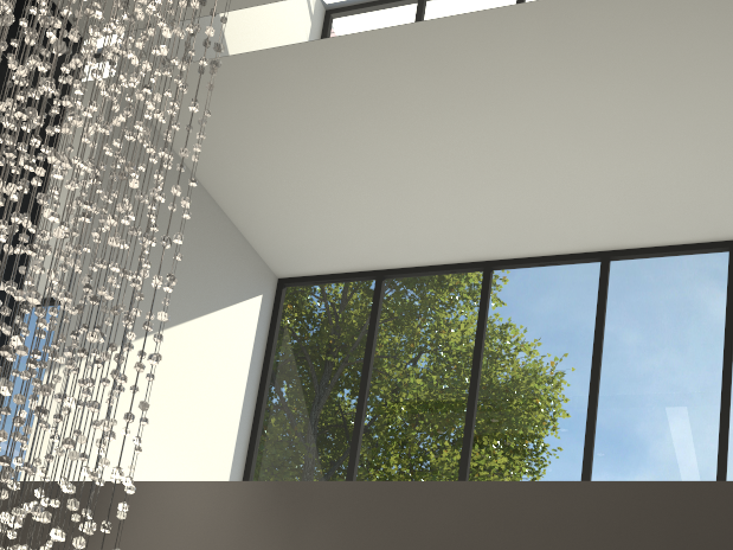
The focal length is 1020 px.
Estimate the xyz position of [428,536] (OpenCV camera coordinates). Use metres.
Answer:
(0.28, 1.14, 4.49)

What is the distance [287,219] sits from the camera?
26.0ft

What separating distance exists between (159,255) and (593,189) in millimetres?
2884

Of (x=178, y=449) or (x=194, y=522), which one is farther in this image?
(x=178, y=449)

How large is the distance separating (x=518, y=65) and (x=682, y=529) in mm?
3078

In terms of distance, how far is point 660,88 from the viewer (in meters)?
6.26

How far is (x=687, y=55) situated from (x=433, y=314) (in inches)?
105

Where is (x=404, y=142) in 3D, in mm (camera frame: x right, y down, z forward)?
(241, -795, 6986)

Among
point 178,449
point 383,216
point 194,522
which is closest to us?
point 194,522

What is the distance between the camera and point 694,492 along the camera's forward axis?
4.17 m

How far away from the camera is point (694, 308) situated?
23.6 ft

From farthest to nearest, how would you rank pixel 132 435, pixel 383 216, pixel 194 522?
1. pixel 383 216
2. pixel 132 435
3. pixel 194 522

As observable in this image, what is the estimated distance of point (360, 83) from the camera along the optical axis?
21.6 feet

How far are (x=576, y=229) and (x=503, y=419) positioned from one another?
139cm

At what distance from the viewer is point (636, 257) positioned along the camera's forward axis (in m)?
7.57

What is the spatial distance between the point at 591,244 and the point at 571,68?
1.72 meters

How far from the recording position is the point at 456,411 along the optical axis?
24.4ft

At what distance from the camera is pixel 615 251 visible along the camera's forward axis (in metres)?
7.62

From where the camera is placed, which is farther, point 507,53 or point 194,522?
point 507,53

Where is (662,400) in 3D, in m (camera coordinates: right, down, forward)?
(1.99, 0.81, 6.91)

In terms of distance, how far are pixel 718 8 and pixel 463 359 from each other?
288cm

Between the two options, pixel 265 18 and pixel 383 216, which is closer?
pixel 265 18

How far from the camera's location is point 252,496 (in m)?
4.94
